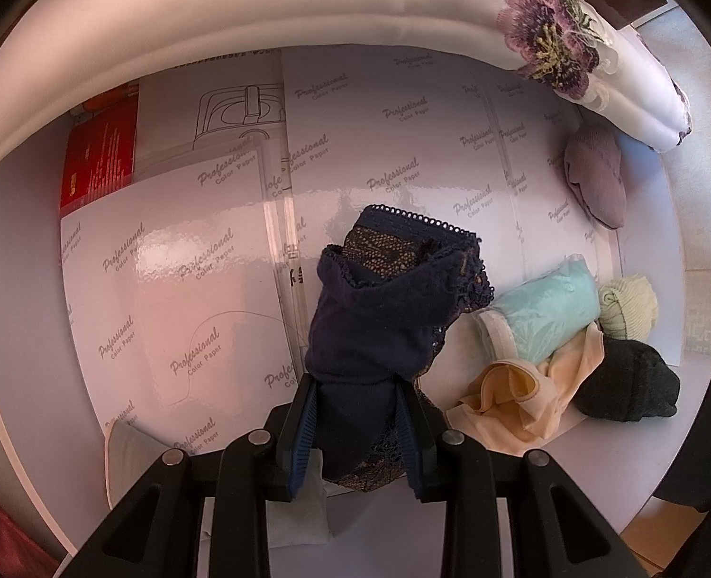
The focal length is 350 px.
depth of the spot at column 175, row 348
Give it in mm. Approx. 216 millimetres
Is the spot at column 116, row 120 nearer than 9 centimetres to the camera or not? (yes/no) No
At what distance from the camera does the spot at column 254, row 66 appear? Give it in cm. Approx. 23.0 centimetres
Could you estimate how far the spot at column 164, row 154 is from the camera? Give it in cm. Approx. 21.4 centimetres
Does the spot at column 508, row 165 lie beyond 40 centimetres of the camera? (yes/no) No
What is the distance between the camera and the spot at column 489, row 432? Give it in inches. Approx. 8.7 inches
